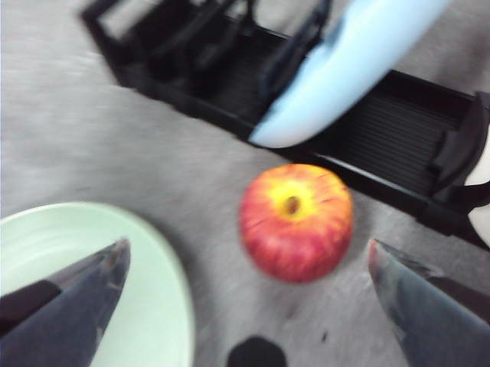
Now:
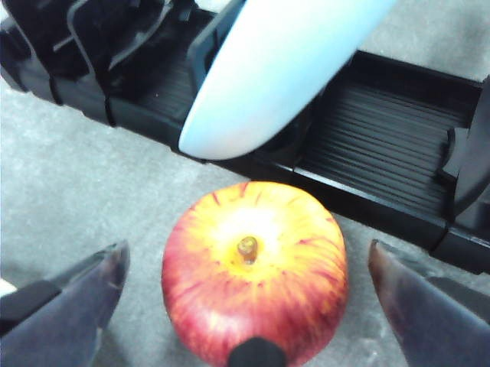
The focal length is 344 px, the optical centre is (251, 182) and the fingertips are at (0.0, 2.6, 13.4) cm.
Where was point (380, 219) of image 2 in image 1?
[382, 194]
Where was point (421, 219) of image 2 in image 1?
[410, 195]
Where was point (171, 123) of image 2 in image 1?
[237, 118]
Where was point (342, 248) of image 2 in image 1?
[350, 207]
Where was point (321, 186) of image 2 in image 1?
[341, 168]
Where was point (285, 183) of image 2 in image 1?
[316, 165]
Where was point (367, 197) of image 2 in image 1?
[374, 178]
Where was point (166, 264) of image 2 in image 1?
[243, 209]
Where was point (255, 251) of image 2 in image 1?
[295, 205]
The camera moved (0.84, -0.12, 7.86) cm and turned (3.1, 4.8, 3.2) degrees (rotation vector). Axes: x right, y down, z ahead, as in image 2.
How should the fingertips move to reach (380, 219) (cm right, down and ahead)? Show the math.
Match in image 1: (382, 194)
Lens distortion: small
Without the rotation = (382, 194) rotated by (-3.1, -4.8, -3.2) degrees = (351, 206)
Parallax in x = 351 - 380 = -29 px
Pixels from centre = 351 - 251 = 100 px
Depth = (focal length * move right - pixels from centre * move ahead) / parallax = (344 * 0.84 - 100 * 7.86) / (-29) = (288.96 - 786) / (-29) = -497.04 / (-29) = 17.1 cm
Right of the camera = (x - centre x) * depth / focal length = (380 - 251) * 17.1 / 344 = 6.4 cm
Down from the camera = (y - centre y) * depth / focal length = (219 - 182) * 17.1 / 344 = 1.8 cm
Offset = (right, down, depth) - fingertips = (6.4, 1.8, 17.1) - (0.0, 2.6, 13.4) = (6.4, -0.8, 3.7) cm
Between the fingers? no
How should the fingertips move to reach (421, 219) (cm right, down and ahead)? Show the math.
Match in image 1: (410, 195)
Lens distortion: small
Without the rotation = (410, 195) rotated by (-3.1, -4.8, -3.2) degrees = (378, 205)
Parallax in x = 378 - 421 = -43 px
Pixels from centre = 378 - 251 = 127 px
Depth = (focal length * move right - pixels from centre * move ahead) / parallax = (344 * 0.84 - 127 * 7.86) / (-43) = (288.96 - 998.22) / (-43) = -709.26 / (-43) = 16.5 cm
Right of the camera = (x - centre x) * depth / focal length = (421 - 251) * 16.5 / 344 = 8.2 cm
Down from the camera = (y - centre y) * depth / focal length = (219 - 182) * 16.5 / 344 = 1.8 cm
Offset = (right, down, depth) - fingertips = (8.2, 1.8, 16.5) - (0.0, 2.6, 13.4) = (8.2, -0.8, 3.1) cm
Between the fingers? no
